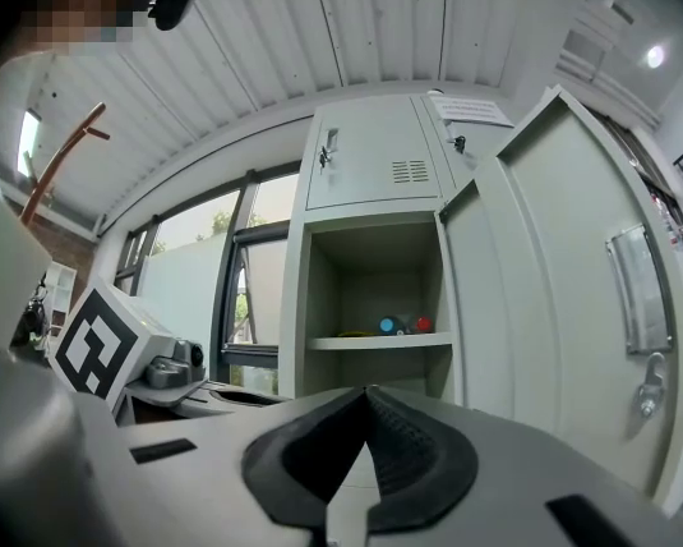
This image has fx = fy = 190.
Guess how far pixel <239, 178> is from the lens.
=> 168.7 centimetres
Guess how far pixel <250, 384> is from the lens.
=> 116.9 centimetres
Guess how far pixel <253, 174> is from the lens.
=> 159.7 centimetres
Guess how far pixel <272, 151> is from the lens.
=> 147.6 centimetres
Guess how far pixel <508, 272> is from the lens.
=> 16.0 centimetres
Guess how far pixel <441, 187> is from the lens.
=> 32.0 centimetres
